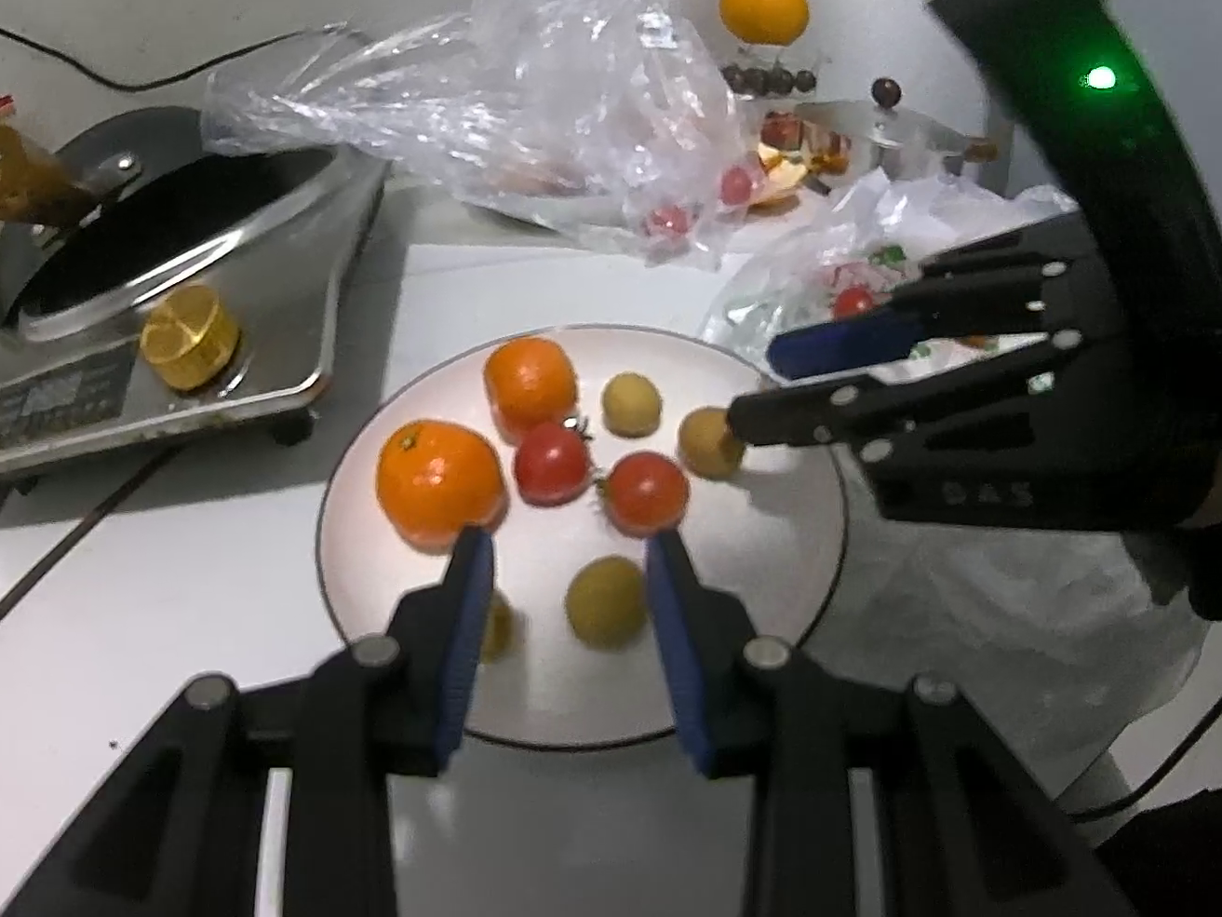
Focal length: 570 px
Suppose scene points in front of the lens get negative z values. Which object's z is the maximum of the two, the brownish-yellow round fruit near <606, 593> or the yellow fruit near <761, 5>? The brownish-yellow round fruit
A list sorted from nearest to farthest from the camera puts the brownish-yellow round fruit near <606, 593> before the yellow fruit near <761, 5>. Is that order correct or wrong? Correct
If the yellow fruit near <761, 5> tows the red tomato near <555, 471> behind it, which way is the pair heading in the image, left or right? Right
